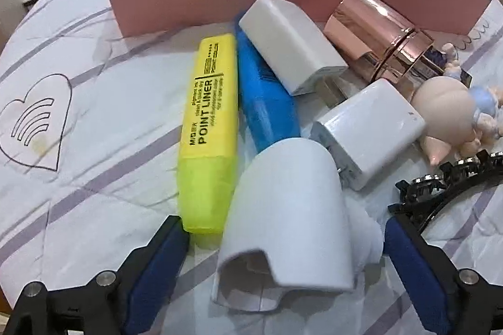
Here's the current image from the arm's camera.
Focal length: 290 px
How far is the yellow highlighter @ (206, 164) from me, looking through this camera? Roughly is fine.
11 cm.

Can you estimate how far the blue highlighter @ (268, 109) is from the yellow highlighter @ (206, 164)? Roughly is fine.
4 cm.

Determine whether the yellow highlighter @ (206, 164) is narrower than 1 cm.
No.

